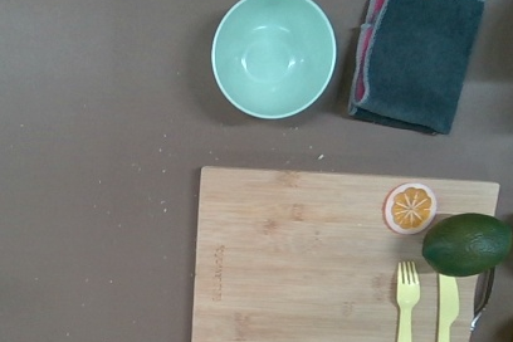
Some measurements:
From the lens, the cutting board seen at column 299, row 253 is about 55.2cm away.
The z-distance from the camera to the pale green bowl seen at column 274, row 49 is 50.2cm.
The span of the pale green bowl seen at column 274, row 49 from edge to edge is 11.8cm.
